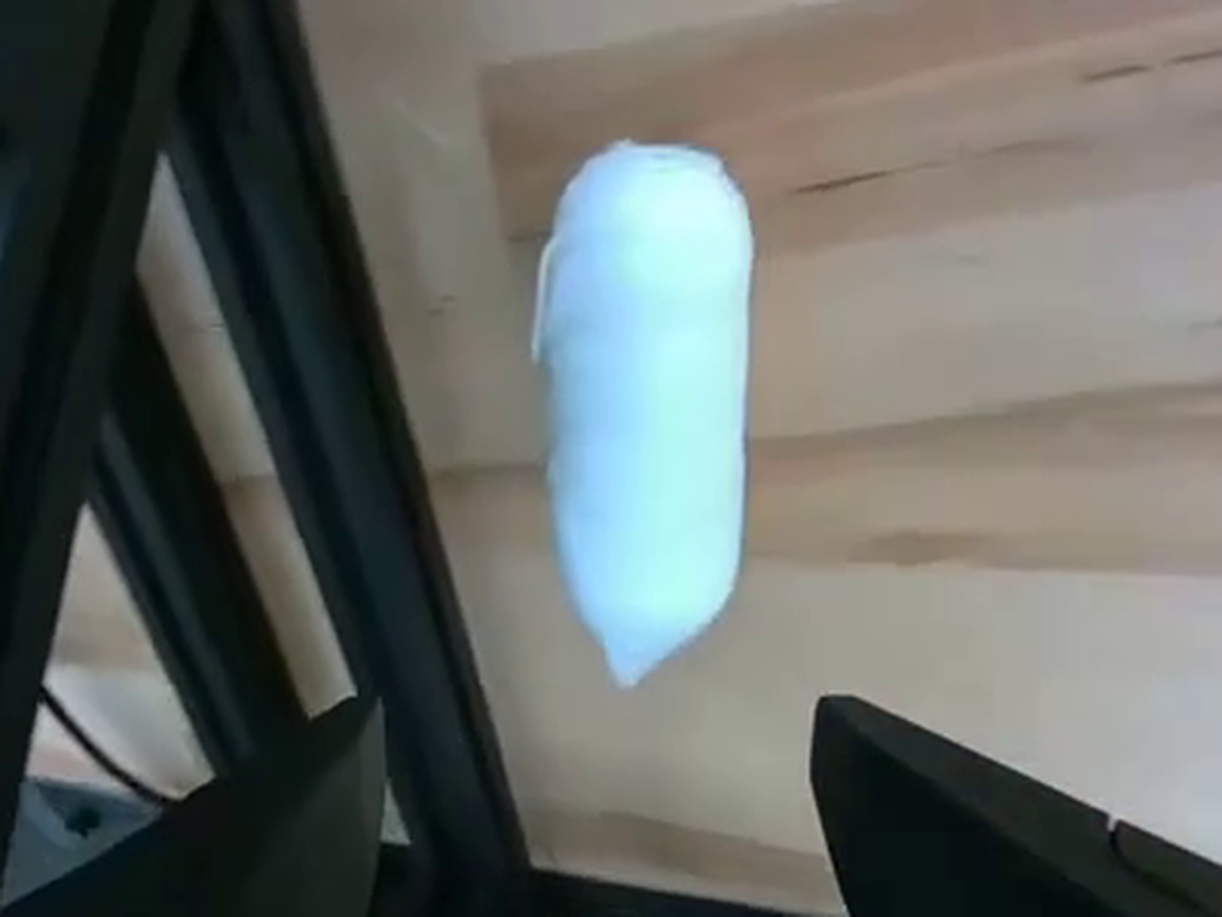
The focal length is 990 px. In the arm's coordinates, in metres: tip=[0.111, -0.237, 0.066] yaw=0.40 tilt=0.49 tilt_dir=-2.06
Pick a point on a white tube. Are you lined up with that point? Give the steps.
White tube: at (643, 405)
Spot straight below the gripper: (718, 486)
Gap right in the picture: about -0.012 m
Gap up in the picture: about 0.014 m
Picture right, in the arm's axes = (cos(yaw), sin(yaw)) = (cos(0.40), sin(0.40)) = (0.921, 0.389)
Picture up, in the arm's axes = (-sin(yaw), cos(yaw)) = (-0.389, 0.921)
Move = gap right * picture right + gap up * picture up = -0.012 * (0.921, 0.389) + 0.014 * (-0.389, 0.921) = (-0.016, 0.008) m
New position = tip + move = (0.111, -0.237) + (-0.016, 0.008) = (0.095, -0.229) m
Length of the move = sqrt((-0.016)^2 + 0.008^2) = 0.018 m
Lined up (within 0.02 m)? 0.018 < 0.02, so yes
